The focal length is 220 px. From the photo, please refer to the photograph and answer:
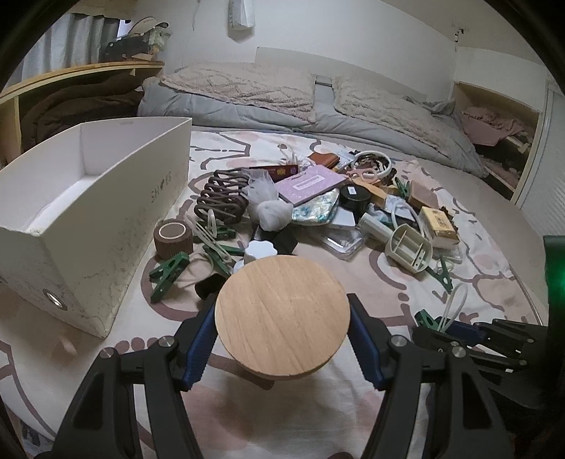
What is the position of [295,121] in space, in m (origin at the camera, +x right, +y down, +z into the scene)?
(0.054, -0.446, 0.829)

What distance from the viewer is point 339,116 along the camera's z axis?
869mm

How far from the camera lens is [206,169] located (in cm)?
40.8

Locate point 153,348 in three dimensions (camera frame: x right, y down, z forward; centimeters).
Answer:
(-5.1, 4.6, 6.6)

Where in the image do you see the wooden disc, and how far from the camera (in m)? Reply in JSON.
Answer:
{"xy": [281, 317], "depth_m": 0.096}

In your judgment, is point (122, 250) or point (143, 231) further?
point (143, 231)

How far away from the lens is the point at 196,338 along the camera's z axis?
0.254 feet

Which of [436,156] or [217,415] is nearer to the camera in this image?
[217,415]

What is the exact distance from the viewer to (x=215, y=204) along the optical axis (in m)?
0.249

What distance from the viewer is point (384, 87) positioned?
1.089m

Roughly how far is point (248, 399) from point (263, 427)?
24 millimetres

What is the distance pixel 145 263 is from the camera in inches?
7.75

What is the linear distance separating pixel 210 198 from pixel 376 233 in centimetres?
21.5

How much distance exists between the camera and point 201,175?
38.0 centimetres

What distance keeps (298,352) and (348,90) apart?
1.161 m

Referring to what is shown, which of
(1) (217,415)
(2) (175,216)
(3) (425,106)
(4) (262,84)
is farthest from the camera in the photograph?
(3) (425,106)

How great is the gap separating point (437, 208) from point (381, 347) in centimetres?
36.8

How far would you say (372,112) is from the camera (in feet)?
2.878
